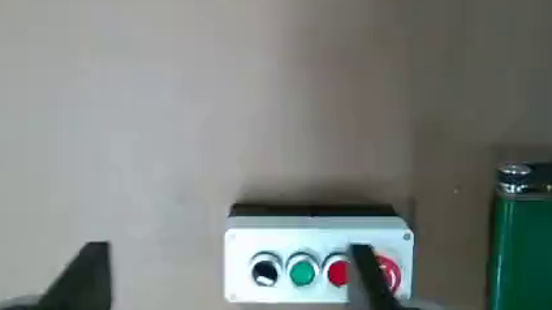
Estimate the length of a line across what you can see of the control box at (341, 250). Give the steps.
True span ≈ 17.2 cm
Edges: (224, 250), (414, 250)
Span in pixels = 414 − 224 = 190 px
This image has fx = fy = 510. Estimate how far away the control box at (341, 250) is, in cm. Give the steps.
Depth = focal length × true span / span in pixels = 510 × 17.2 / 190 = 46.2 cm
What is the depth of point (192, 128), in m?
0.509
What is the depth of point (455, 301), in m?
0.530
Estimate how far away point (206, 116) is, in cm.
50.7
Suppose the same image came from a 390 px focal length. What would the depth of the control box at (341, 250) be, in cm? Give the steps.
Depth = focal length × true span / span in pixels = 390 × 17.2 / 190 = 35.3 cm
